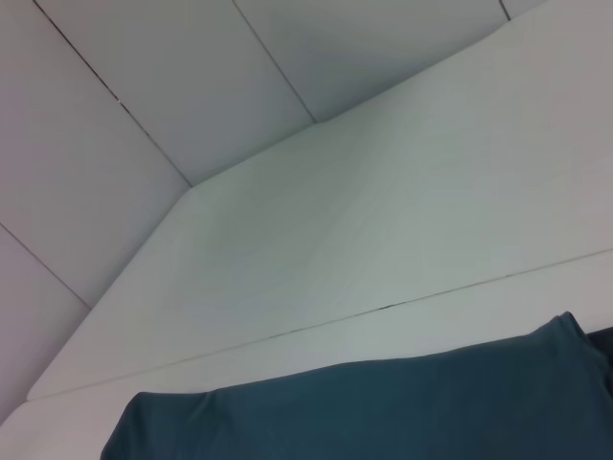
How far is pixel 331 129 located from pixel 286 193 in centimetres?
18.3

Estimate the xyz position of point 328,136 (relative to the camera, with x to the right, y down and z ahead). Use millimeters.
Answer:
(28, -168, 1015)

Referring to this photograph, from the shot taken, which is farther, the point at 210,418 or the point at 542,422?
the point at 210,418

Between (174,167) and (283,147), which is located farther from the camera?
(174,167)

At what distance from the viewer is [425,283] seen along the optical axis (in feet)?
1.717

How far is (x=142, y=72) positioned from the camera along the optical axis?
3.881 feet

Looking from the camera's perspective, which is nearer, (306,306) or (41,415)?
(306,306)

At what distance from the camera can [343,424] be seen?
17.50 inches

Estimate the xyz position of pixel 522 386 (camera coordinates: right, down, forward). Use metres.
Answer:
(0.134, 0.098, 0.372)

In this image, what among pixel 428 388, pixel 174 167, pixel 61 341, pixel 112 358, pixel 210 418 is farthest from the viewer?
pixel 174 167

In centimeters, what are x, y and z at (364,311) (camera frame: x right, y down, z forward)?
(4.9, 7.5, 54.7)

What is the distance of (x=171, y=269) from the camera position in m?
0.985

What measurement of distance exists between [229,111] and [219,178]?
0.151m

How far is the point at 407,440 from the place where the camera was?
396 mm

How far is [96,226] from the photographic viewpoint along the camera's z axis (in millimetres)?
1151

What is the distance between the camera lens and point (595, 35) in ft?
2.289

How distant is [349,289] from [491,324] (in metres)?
0.186

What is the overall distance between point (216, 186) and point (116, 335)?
16.19 inches

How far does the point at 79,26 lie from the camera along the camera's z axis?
1162mm

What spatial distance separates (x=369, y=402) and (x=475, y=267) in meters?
0.148

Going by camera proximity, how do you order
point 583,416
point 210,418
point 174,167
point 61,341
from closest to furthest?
point 583,416 < point 210,418 < point 61,341 < point 174,167

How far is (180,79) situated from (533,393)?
980 millimetres

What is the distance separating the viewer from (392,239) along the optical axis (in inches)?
24.37
